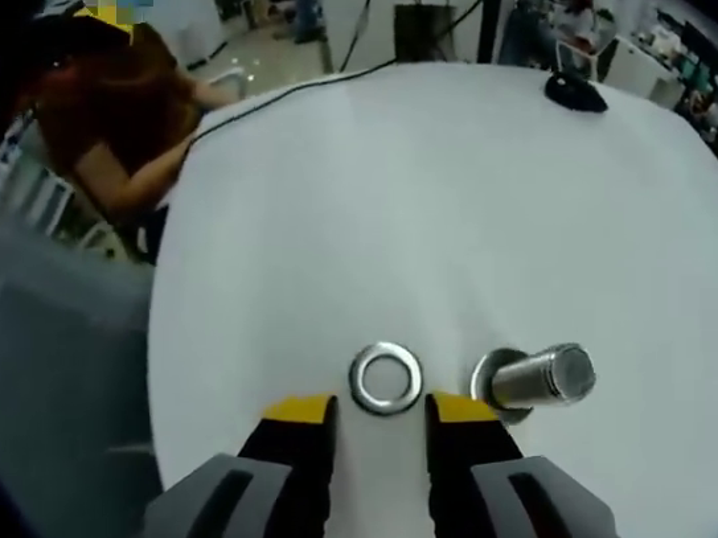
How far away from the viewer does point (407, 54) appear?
1485 millimetres

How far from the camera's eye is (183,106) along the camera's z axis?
46.6 cm

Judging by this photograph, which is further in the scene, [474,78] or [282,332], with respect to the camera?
[474,78]

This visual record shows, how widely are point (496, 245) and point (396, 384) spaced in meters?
0.099

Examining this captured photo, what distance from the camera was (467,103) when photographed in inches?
8.90

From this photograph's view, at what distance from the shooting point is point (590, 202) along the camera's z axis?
16.0 cm

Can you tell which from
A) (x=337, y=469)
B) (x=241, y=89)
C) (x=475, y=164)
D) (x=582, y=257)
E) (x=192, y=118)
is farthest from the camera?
(x=241, y=89)

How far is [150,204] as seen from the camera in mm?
385

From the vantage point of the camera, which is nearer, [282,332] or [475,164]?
[282,332]

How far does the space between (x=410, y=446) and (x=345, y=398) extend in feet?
0.129

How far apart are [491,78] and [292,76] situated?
230.8cm

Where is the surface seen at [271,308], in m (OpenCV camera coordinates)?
(-0.049, 0.022, 0.151)

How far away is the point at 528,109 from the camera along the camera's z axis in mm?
221

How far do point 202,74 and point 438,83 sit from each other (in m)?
3.858

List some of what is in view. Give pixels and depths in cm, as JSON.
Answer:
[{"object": "upright bolt", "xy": [540, 380], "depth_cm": 6.6}]

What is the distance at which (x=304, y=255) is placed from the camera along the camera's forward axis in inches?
6.45

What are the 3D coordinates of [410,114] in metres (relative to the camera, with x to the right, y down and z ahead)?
(0.045, -0.139, 0.222)

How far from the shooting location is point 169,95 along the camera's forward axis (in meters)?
0.414
